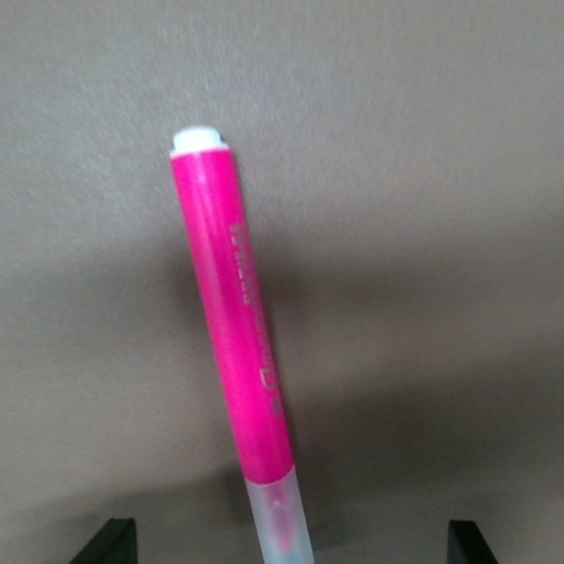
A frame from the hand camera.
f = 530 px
Prompt: Sideways move to line up with the pink marker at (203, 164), please. Give it in inches.
Response: 0.7 inches left

Prompt: How far is the pink marker from me, looking through this camera, in inches?
Response: 4.9 inches

